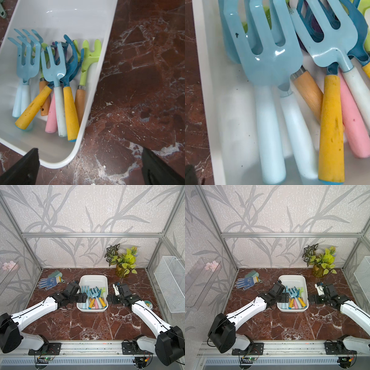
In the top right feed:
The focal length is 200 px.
What is the direct line distance between the top yellow handle at 332,119 and the point at 357,136?
=> 2.0 inches
Find the distance between the point at 299,1 and the camera.
=> 8.2 inches
In this picture, how far from the camera is the top yellow handle at 332,119?
=> 8.1 inches
please estimate depth for the point at 244,111
=> 9.2 inches
Estimate the camera's range to the point at 357,136.
=> 9.2 inches
how far the point at 292,50 from the point at 244,111
=> 3.4 inches
Depth reading at the point at 247,49?
=> 7.6 inches
Is the point at 247,48 in excess of 3 inches from the lens? (Y/N)
=> Y
